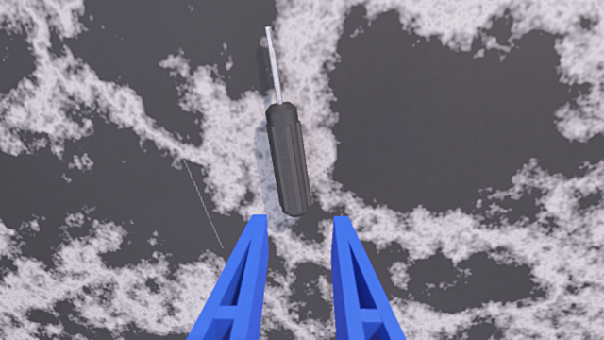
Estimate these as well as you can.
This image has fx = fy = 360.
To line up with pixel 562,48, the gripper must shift right.
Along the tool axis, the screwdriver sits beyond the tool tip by 0.094 m.
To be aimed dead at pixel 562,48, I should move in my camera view up.
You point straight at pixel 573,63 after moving 0.130 m right and 0.015 m up.
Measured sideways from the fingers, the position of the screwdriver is 0.008 m left.
